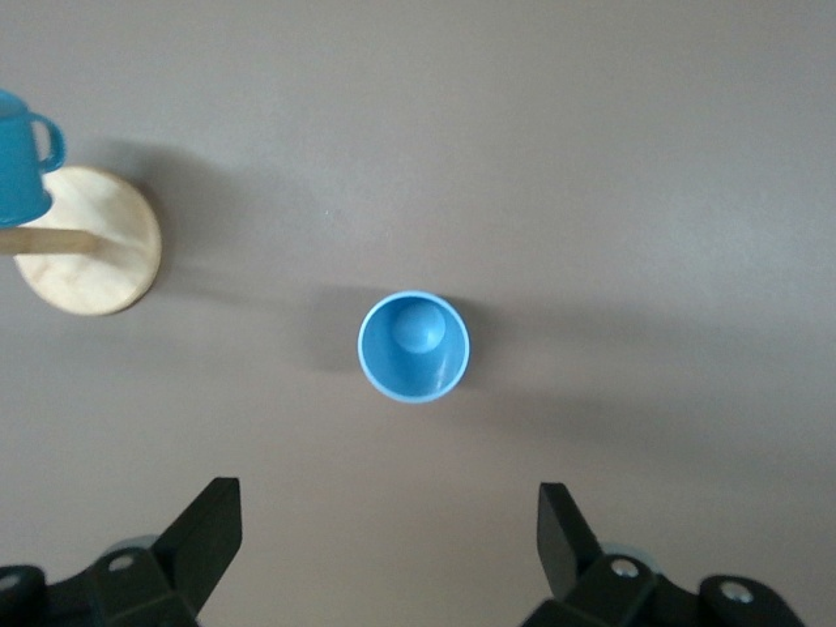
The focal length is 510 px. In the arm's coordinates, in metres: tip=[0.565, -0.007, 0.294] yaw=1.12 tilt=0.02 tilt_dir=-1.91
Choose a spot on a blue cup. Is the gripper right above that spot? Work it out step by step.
Blue cup: at (413, 342)
Going straight down, the gripper lands at: (417, 362)
Gap right in the picture ~ -0.004 m
Gap up in the picture ~ 0.013 m
Picture right, in the arm's axes = (cos(yaw), sin(yaw)) = (cos(1.12), sin(1.12)) = (0.436, 0.900)
Picture up, in the arm's axes = (-sin(yaw), cos(yaw)) = (-0.900, 0.436)
Move = gap right * picture right + gap up * picture up = -0.004 * (0.436, 0.900) + 0.013 * (-0.900, 0.436) = (-0.013, 0.002) m
Goal = tip + move = (0.565, -0.007) + (-0.013, 0.002) = (0.552, -0.005) m
Length of the move = sqrt((-0.013)**2 + 0.002**2) = 0.013 m
Lined up (within 0.02 m)? 0.013 < 0.02, so yes
